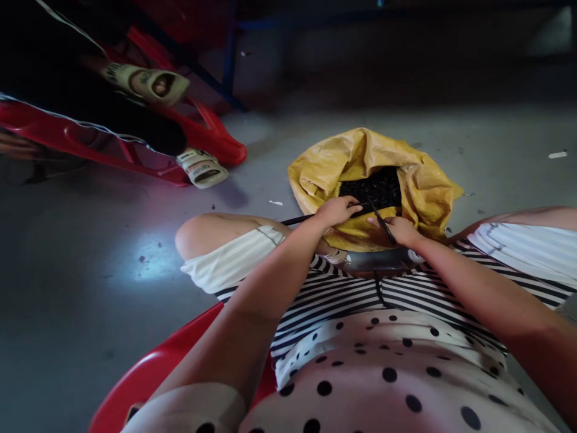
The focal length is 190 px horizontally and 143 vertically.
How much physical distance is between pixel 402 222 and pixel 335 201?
0.160m

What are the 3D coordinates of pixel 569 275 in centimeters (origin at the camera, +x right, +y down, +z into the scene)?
(39.4, 11.6, 15.9)

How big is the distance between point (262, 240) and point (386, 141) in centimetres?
41.8

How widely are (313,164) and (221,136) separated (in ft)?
1.558

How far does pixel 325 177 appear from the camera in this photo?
595mm

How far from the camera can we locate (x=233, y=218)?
17.42 inches

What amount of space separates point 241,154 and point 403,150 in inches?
31.66

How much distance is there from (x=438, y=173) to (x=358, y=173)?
0.251 meters

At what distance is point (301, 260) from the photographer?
32.9cm

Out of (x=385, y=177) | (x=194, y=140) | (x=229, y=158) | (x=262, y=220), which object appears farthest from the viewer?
(x=229, y=158)

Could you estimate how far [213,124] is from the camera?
0.916 m

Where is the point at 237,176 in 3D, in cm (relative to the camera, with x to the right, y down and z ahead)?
(-22.8, -25.9, 106.8)

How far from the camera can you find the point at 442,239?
1.315 feet

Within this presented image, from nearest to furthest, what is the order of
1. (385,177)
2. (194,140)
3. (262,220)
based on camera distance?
1. (262,220)
2. (385,177)
3. (194,140)

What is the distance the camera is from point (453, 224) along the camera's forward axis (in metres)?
0.637

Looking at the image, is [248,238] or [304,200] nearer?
[248,238]

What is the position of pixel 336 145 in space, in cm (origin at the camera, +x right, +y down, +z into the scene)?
(14.6, -29.1, 57.2)

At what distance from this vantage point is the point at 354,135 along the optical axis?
485 millimetres

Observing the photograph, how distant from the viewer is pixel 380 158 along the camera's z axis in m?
0.467

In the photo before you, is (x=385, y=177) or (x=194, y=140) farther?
(x=194, y=140)

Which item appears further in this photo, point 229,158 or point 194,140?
point 229,158

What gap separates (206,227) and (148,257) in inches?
39.37

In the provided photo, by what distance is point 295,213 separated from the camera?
36.32 inches
